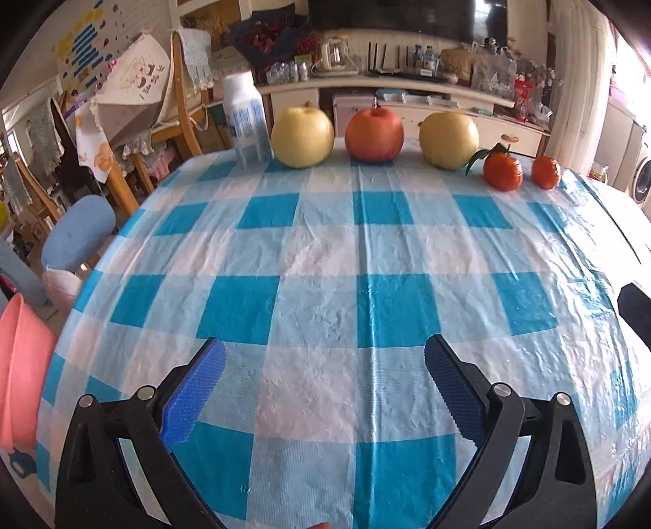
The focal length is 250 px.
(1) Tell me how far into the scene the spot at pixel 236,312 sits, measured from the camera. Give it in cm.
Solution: 17 centimetres.
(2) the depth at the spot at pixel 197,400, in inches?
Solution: 3 inches.
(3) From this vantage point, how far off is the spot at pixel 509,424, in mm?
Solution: 47 millimetres.
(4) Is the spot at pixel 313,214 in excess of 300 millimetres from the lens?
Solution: No.
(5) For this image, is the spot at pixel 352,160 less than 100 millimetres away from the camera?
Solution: No.
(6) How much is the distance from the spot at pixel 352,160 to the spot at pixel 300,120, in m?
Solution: 0.09 metres.
